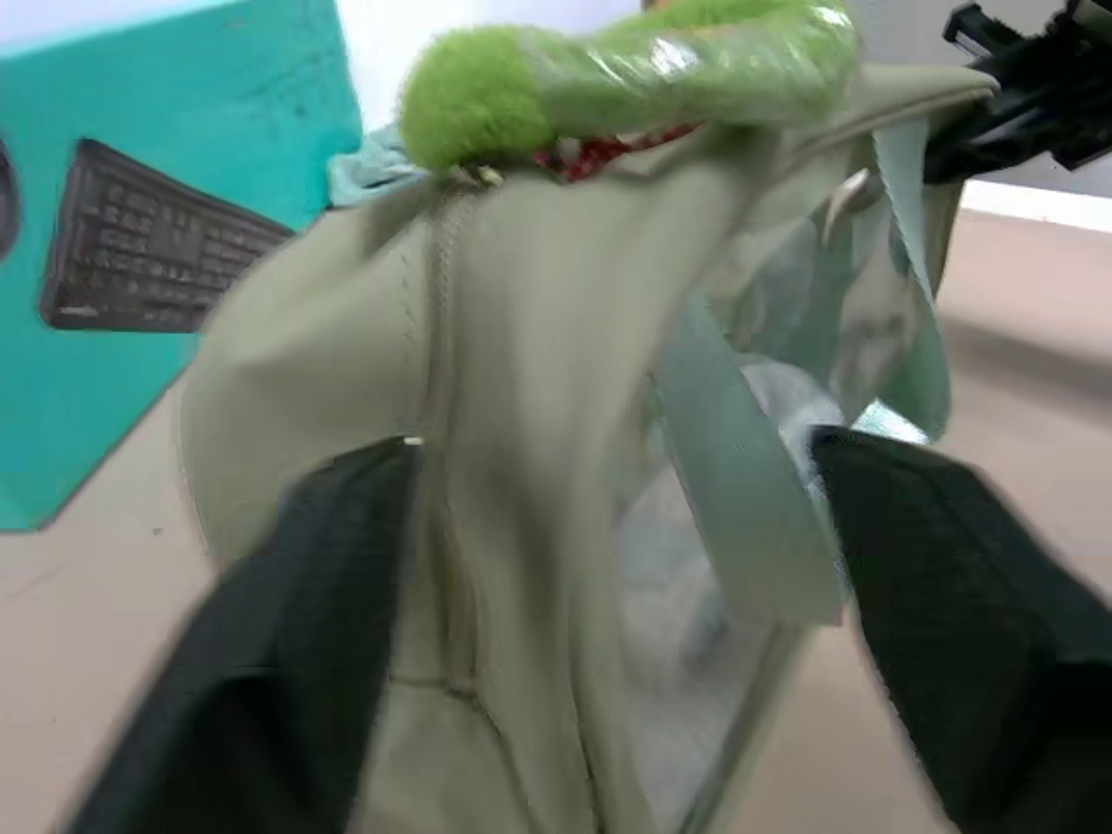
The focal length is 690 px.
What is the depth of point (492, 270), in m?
0.11
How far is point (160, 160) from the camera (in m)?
0.35
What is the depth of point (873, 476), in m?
0.09
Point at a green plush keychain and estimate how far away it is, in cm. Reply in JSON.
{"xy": [496, 91], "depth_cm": 10.5}
